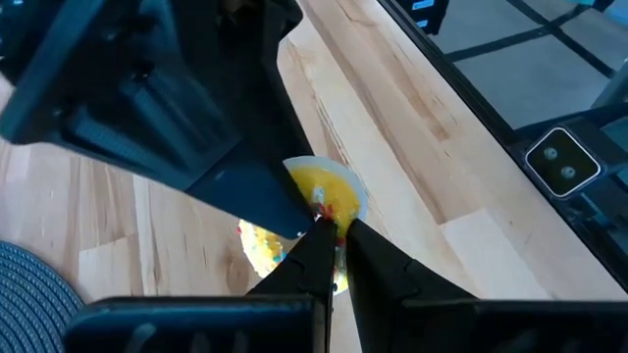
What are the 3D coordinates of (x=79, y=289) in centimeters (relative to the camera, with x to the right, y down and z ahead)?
(-17.3, 8.0, 23.0)

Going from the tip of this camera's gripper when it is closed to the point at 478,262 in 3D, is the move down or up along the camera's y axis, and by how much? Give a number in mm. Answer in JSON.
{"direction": "down", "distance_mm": 43}

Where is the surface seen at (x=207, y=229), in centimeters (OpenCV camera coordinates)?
(-8.7, 4.0, 25.5)

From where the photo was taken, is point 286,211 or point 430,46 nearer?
point 286,211

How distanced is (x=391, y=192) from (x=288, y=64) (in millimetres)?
193

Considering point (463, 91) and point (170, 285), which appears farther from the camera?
point (463, 91)

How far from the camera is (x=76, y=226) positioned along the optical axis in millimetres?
257

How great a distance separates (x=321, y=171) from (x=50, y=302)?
0.777 ft

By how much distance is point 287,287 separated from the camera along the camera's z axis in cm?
6.2

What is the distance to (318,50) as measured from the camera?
37.4 cm

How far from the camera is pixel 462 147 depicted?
0.969ft

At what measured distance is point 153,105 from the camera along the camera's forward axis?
8.9 centimetres

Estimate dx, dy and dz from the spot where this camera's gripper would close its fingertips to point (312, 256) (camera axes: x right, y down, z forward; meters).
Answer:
(-0.011, -0.001, -0.034)

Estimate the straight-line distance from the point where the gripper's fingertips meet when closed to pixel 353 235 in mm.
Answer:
18

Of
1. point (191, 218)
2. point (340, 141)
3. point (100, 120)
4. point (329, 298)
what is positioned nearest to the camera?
point (329, 298)

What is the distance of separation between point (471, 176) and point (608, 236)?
0.341 ft

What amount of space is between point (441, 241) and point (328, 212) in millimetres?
172

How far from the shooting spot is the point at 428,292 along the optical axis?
2.40 inches

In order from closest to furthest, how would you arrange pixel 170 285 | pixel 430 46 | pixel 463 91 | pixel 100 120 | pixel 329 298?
pixel 329 298
pixel 100 120
pixel 170 285
pixel 463 91
pixel 430 46

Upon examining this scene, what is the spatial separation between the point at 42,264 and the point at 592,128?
16.70 inches

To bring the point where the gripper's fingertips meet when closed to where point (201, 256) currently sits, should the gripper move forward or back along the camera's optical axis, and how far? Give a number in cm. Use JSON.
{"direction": "forward", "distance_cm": 13.4}

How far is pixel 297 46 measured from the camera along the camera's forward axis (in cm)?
37.8

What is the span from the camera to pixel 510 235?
0.249 meters

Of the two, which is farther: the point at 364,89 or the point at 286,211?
the point at 364,89

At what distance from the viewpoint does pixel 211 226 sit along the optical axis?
256 mm

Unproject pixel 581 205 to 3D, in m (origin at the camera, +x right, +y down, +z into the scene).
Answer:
(0.204, 0.019, 0.242)

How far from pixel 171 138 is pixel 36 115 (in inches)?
1.29
